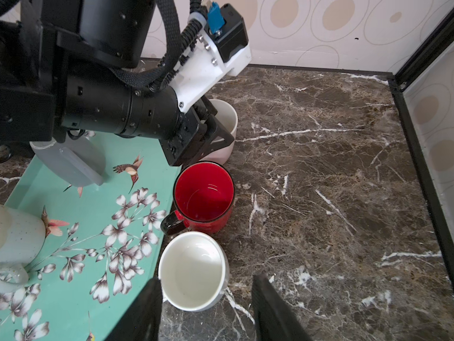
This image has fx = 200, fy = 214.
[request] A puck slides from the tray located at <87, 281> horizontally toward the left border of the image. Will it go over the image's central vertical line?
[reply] no
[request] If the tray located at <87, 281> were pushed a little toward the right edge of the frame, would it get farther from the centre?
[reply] no
